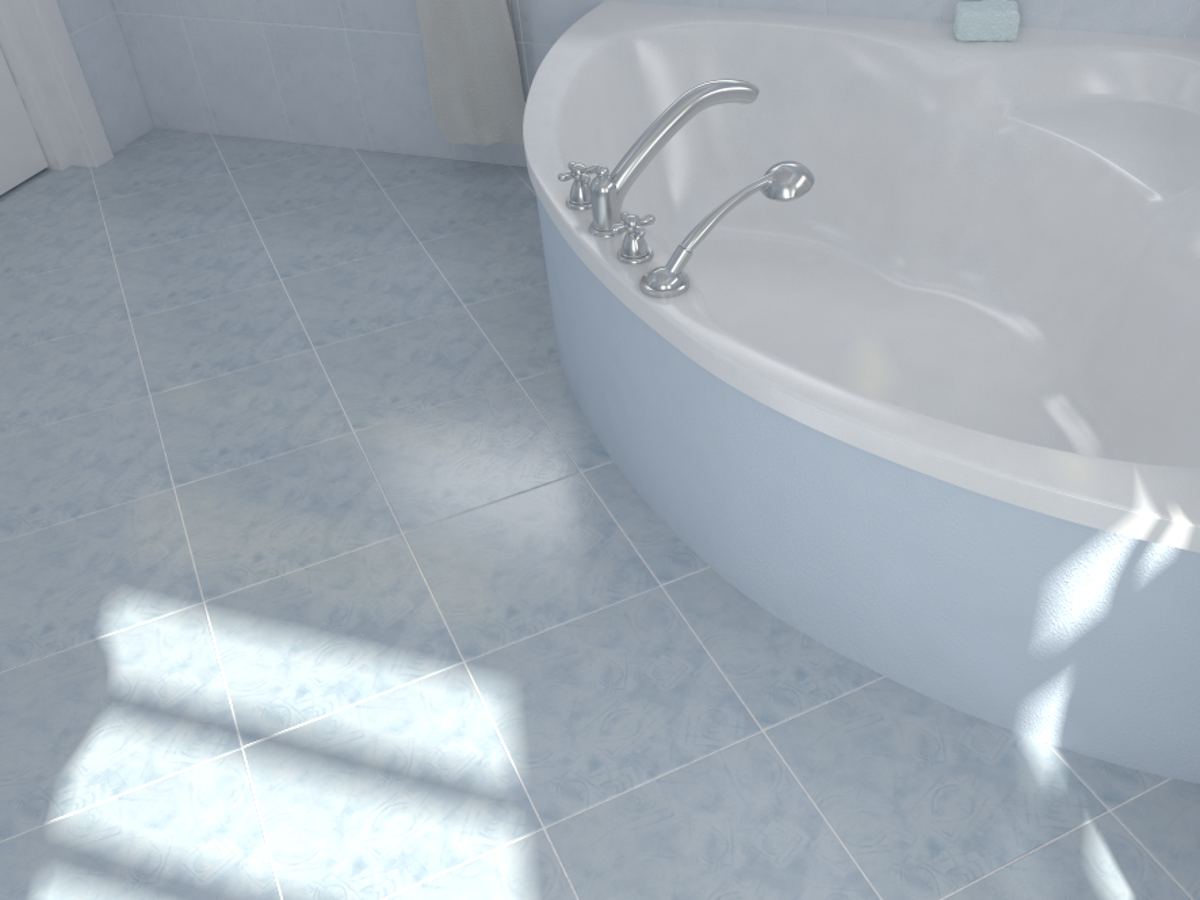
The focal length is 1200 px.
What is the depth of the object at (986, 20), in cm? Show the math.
Opposite edges: (954, 20), (1019, 20)
Physical size ≈ 13.8 cm
Size in the image = 1019 - 954 = 65 px
Distance from the camera = focal length · physical size / size in the image = 1200 · 13.8 / 65 = 254.8 cm
